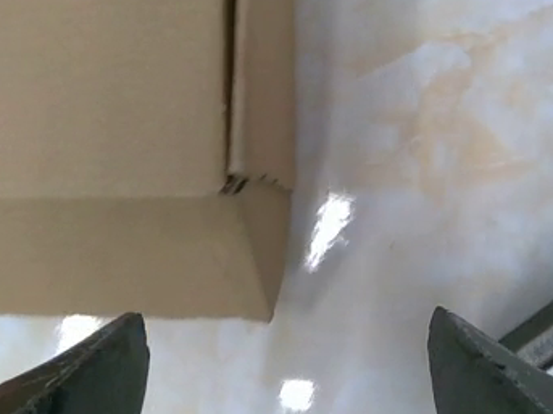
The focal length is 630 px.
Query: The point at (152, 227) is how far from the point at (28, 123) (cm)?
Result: 4.4 cm.
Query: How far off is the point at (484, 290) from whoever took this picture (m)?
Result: 0.203 m.
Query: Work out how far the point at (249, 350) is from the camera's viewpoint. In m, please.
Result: 0.222 m.
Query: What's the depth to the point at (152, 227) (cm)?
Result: 17.7 cm.
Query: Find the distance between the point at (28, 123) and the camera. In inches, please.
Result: 6.9 in.
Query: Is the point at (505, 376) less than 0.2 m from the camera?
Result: Yes.
